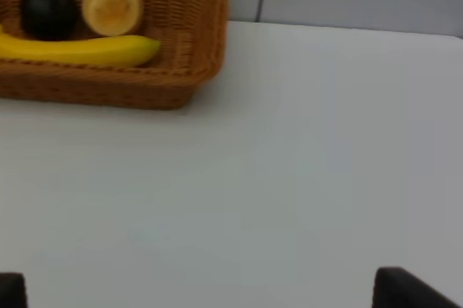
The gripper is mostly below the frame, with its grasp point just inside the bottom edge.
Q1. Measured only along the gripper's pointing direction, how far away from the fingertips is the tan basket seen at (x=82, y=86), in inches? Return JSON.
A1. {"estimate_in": 16.2}

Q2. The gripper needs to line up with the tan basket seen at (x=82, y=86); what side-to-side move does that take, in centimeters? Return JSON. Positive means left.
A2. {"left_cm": 10.4}

